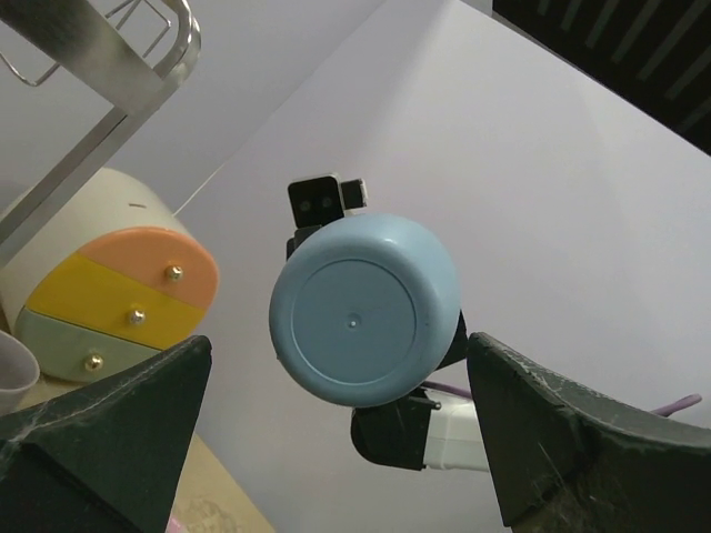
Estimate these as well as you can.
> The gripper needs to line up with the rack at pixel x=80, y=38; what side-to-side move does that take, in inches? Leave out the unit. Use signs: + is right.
-4.8
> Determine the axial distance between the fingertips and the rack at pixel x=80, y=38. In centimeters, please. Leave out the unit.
13.2
